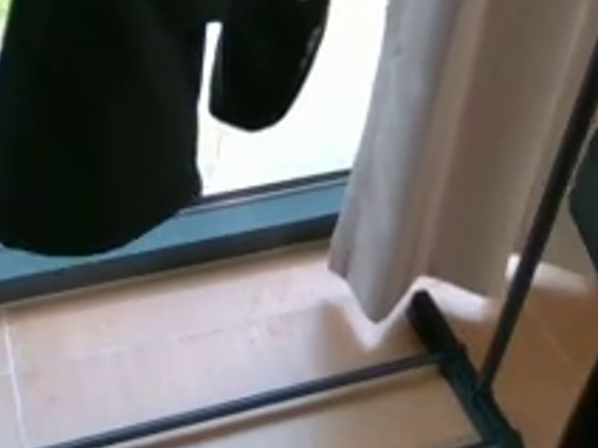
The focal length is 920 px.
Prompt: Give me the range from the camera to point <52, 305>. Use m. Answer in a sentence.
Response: From where the picture was taken, point <52, 305> is about 1.48 m away.

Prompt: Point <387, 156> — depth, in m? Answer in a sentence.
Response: The distance from the camera to point <387, 156> comes out to 1.27 m.

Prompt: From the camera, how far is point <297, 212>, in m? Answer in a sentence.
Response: Looking through the camera, point <297, 212> is about 1.57 m away.

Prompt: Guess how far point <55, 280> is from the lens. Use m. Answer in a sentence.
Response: The distance between the lens and point <55, 280> is 1.47 m.

